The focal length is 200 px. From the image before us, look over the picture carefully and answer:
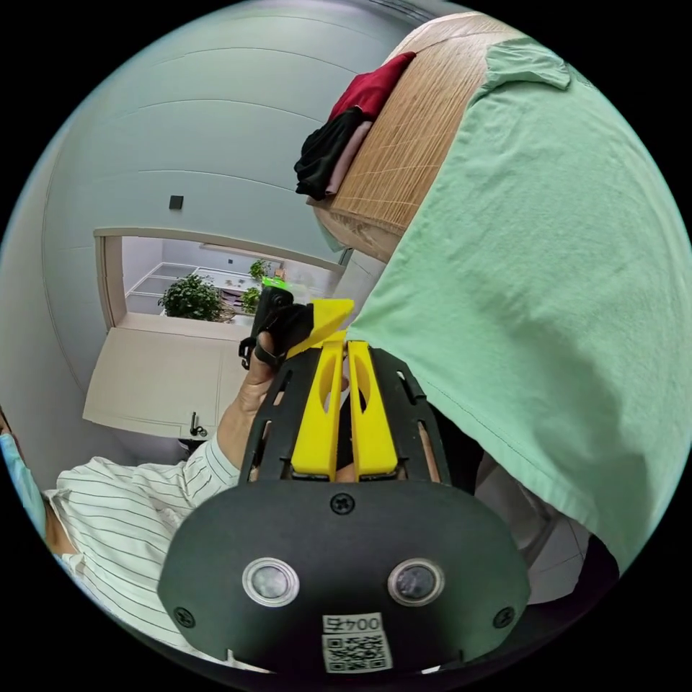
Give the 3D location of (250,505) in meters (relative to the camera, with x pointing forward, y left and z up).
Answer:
(0.041, 0.027, -0.043)

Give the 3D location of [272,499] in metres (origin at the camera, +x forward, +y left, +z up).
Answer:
(0.044, 0.021, -0.042)

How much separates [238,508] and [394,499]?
0.043 meters

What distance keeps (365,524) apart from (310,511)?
1.5cm

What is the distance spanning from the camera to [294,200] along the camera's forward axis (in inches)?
50.59

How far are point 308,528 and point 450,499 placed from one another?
0.040 m

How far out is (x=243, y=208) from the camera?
3.894ft

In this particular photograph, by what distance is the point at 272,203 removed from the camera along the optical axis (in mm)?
1249

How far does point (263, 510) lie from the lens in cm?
4.1

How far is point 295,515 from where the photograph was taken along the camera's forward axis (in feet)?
0.135

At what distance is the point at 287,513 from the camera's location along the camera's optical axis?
4.2 centimetres

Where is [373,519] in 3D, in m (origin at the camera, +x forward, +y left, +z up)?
(0.041, -0.007, -0.044)

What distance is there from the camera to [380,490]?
0.155ft

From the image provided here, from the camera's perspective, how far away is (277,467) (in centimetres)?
5.8

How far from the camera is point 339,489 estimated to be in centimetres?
4.8
